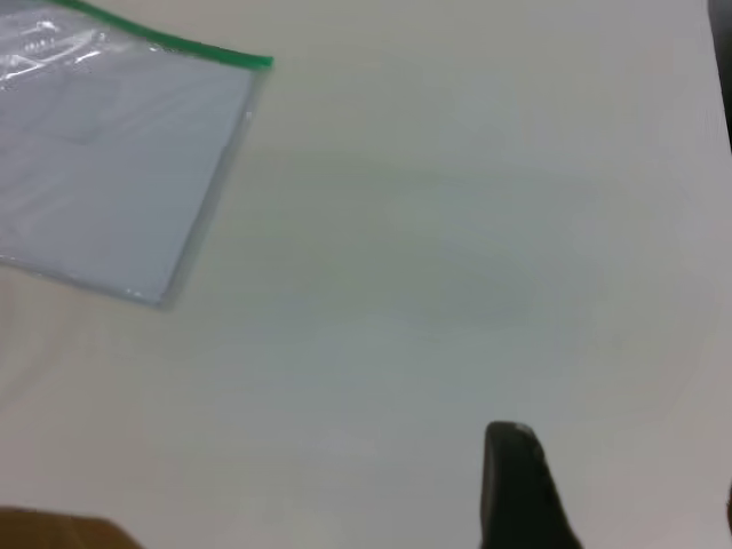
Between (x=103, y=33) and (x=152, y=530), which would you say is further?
(x=103, y=33)

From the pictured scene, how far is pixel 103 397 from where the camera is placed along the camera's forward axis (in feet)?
1.456

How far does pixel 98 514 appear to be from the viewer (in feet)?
1.365

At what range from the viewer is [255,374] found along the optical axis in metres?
0.452

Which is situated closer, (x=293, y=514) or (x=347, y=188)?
(x=293, y=514)

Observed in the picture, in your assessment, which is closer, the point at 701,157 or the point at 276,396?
the point at 276,396

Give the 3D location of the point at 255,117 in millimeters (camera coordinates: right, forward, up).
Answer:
(-80, 534, 125)

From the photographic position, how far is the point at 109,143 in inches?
20.51

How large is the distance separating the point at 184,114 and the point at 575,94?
0.303 metres

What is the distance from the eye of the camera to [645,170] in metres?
0.522

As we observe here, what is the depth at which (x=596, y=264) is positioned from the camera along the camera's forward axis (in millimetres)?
490

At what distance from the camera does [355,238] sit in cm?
49.4

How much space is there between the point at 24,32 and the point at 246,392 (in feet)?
1.159

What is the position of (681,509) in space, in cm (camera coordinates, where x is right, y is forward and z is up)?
(19.5, 42.6, -13.9)

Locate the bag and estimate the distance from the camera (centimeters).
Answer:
(116, 160), 51.5 centimeters

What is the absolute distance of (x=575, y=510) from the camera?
1.391ft

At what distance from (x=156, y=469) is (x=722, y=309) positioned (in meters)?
0.387

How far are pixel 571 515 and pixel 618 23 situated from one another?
0.397 meters
